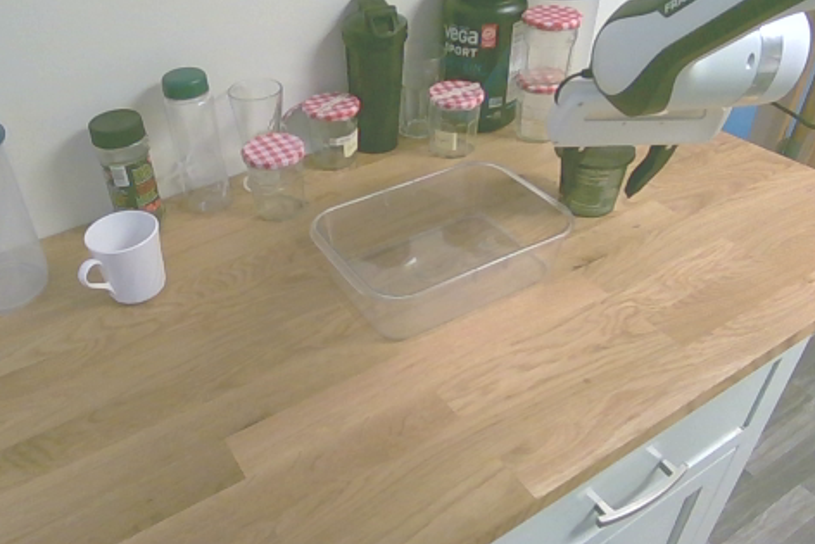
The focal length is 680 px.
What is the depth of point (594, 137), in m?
0.773
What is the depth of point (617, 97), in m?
0.593
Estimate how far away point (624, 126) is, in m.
0.764
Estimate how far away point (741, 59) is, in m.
0.563
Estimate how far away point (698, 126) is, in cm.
77.0
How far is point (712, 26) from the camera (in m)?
0.493
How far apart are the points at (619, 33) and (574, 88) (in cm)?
16.1
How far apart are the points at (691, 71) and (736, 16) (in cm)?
8.4
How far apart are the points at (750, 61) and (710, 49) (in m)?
0.080
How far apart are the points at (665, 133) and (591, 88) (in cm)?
11.8
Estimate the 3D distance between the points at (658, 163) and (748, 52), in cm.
27.1
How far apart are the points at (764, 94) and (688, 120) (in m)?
0.175
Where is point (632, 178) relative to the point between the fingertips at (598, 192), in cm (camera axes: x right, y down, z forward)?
4.0, -1.7, -0.9
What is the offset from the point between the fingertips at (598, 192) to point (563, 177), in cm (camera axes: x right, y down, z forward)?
-5.1, -1.8, -1.9
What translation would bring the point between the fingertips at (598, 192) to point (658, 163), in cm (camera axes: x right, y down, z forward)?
5.3, -3.1, -5.0
